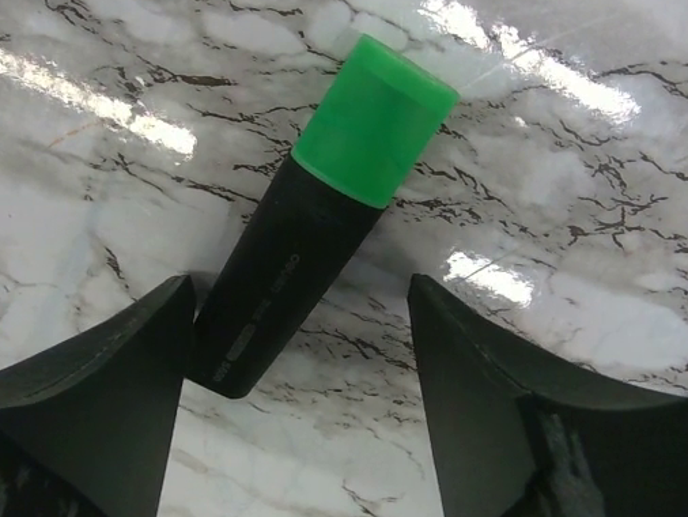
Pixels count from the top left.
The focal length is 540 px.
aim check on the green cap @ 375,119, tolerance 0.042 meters No
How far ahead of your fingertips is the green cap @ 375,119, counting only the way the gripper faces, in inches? 0.4 inches
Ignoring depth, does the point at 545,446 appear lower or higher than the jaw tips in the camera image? Lower
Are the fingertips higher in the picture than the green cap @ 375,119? No
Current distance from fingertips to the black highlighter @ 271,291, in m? 0.017 meters
